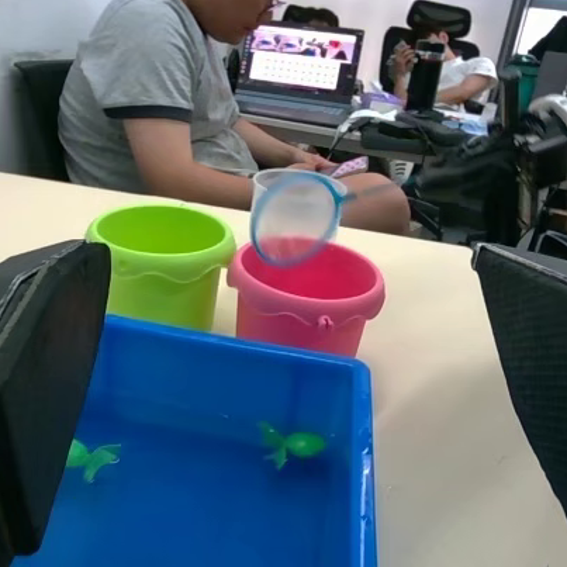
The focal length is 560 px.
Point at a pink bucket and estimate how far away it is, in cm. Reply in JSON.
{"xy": [314, 306], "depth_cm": 37.9}
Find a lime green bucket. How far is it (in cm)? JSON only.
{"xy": [155, 260], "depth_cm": 41.2}
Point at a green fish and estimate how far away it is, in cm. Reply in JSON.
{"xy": [304, 446], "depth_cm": 33.3}
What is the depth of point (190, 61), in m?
0.963
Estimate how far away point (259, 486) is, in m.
0.316
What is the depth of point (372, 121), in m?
1.289
